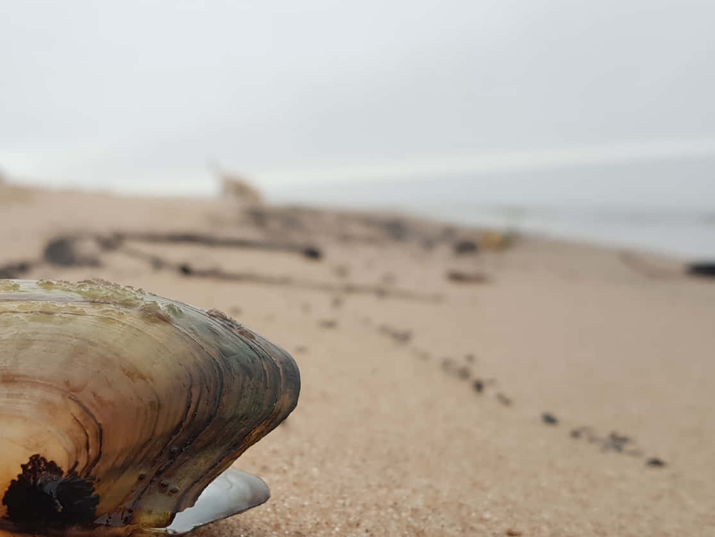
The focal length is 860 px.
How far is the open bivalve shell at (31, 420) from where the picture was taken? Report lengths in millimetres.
162 mm
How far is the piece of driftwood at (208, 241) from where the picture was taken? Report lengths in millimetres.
653 mm
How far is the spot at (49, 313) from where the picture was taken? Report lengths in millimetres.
172 mm
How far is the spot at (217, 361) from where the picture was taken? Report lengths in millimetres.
177 mm
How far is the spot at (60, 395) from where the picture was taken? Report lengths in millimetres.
164 mm
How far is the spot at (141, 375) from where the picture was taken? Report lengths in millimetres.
168 mm
